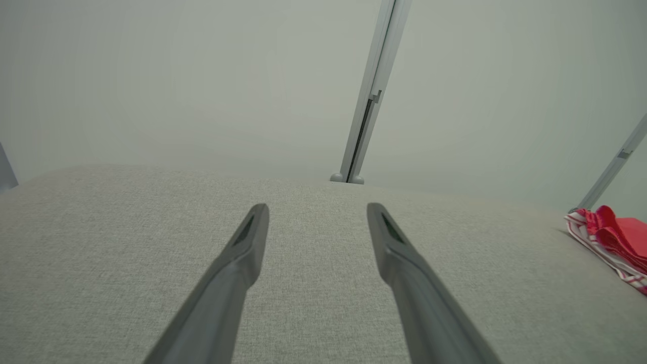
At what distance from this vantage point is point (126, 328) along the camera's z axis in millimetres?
168

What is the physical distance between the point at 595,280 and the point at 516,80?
2.028 ft

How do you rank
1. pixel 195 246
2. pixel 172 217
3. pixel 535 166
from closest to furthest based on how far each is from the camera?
pixel 195 246 < pixel 172 217 < pixel 535 166

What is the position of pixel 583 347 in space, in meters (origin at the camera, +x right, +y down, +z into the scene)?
(0.247, 0.145, 0.220)

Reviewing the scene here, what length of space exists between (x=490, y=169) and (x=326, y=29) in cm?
69.5

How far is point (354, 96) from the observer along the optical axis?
26.55 inches

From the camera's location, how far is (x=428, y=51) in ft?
2.082

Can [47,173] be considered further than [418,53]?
No

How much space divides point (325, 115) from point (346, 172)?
196 mm

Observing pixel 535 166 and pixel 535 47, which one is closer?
pixel 535 47

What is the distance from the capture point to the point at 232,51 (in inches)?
23.03

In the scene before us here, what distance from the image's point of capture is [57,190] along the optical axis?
0.976 ft

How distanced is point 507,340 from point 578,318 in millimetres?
113

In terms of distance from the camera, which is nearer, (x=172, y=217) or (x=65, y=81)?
(x=172, y=217)

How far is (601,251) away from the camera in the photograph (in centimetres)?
37.4

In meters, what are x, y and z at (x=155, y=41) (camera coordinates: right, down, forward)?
(-0.388, -0.353, 0.554)

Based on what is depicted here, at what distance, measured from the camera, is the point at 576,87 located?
72.1cm

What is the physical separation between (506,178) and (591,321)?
0.744 metres

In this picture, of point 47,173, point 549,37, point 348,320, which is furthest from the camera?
point 549,37

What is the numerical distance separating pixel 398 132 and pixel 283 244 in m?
0.595

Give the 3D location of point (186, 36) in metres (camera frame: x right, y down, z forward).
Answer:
(-0.316, -0.365, 0.557)

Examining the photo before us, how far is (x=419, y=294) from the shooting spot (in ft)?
0.211

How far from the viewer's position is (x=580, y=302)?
0.885 ft
